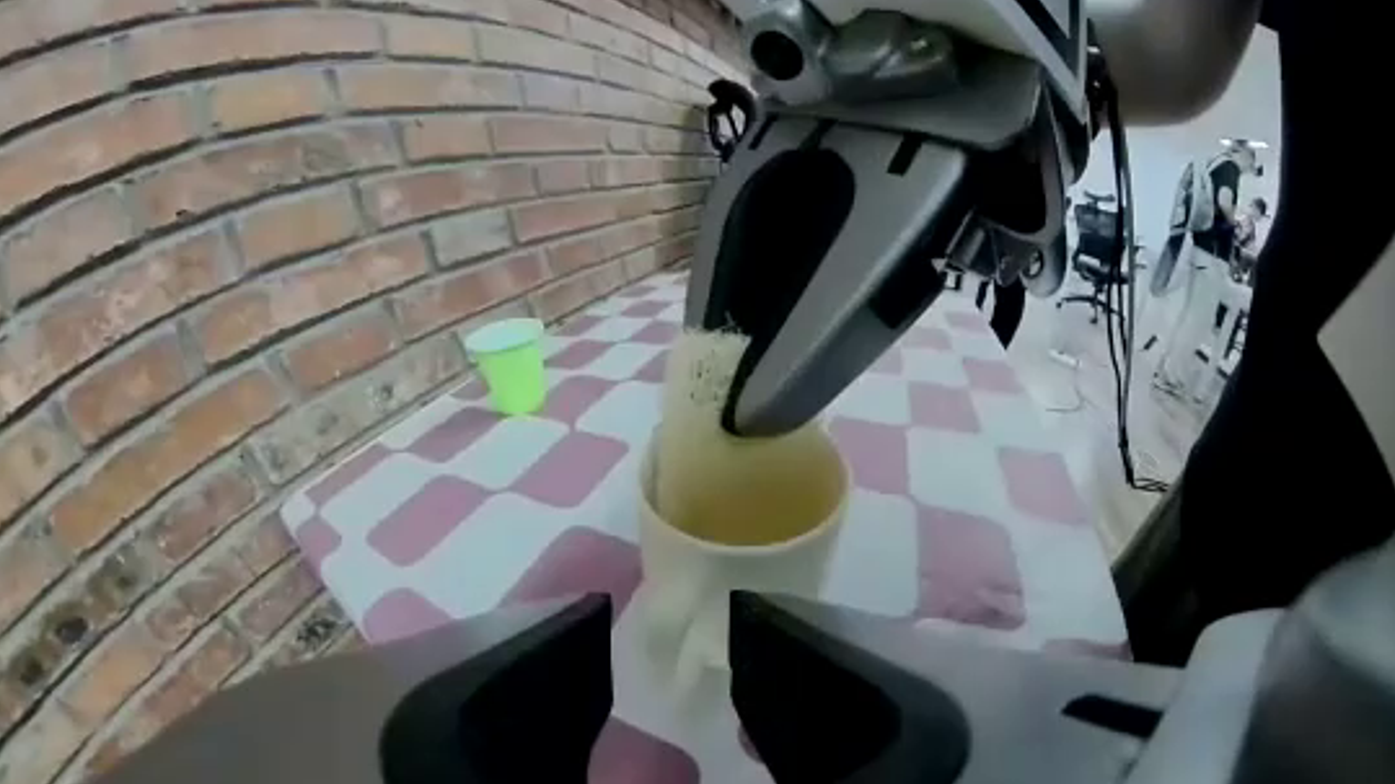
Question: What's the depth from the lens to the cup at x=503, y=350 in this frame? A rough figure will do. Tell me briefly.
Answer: Around 0.32 m.

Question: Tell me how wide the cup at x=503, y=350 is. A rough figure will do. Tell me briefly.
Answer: It's about 0.06 m across.

